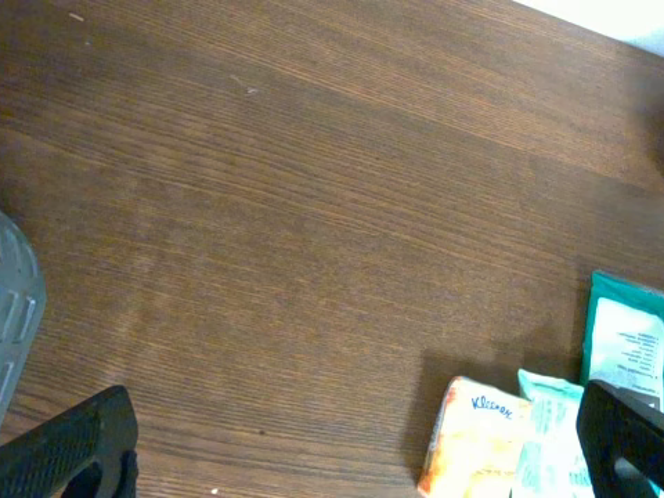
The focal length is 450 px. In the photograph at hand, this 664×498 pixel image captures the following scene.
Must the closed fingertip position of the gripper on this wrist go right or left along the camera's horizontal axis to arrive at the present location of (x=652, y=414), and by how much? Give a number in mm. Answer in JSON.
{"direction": "right", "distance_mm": 52}

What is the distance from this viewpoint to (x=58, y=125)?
30.3 cm

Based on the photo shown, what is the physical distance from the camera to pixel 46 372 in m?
0.268

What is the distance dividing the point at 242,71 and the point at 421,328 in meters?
0.228

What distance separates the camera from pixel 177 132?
31.6 cm

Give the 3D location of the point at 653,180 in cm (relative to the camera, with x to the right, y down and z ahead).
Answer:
(28.6, -6.1, 38.0)

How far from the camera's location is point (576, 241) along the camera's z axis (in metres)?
0.351

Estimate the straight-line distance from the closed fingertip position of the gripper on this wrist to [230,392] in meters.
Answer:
0.207

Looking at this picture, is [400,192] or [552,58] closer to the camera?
[400,192]

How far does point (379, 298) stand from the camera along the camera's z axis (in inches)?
12.31

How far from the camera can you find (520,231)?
34.4 cm

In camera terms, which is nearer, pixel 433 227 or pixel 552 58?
pixel 433 227

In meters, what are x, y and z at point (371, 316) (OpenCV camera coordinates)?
(0.027, 0.046, 0.309)

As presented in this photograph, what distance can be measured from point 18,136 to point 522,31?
40.2 centimetres

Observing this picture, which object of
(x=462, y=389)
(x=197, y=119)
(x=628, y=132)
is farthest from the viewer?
(x=628, y=132)

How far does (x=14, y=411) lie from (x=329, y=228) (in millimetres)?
214

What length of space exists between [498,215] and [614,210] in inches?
4.40

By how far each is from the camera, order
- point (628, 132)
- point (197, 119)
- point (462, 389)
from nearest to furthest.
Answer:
1. point (462, 389)
2. point (197, 119)
3. point (628, 132)

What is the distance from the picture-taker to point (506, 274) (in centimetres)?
33.4

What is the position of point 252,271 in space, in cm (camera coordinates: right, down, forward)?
(-5.2, 1.5, 30.2)

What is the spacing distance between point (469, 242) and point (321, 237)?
113 mm

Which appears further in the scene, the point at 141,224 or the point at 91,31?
the point at 91,31

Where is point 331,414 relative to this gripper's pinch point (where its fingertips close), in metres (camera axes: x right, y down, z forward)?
(-0.005, 0.073, 0.194)

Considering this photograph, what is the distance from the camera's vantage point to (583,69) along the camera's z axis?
395 millimetres

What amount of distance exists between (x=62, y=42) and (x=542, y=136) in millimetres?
369

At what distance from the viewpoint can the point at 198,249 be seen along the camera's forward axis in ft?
0.982

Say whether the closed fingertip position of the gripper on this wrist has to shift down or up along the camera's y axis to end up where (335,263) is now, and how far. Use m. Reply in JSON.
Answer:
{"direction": "up", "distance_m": 0.024}
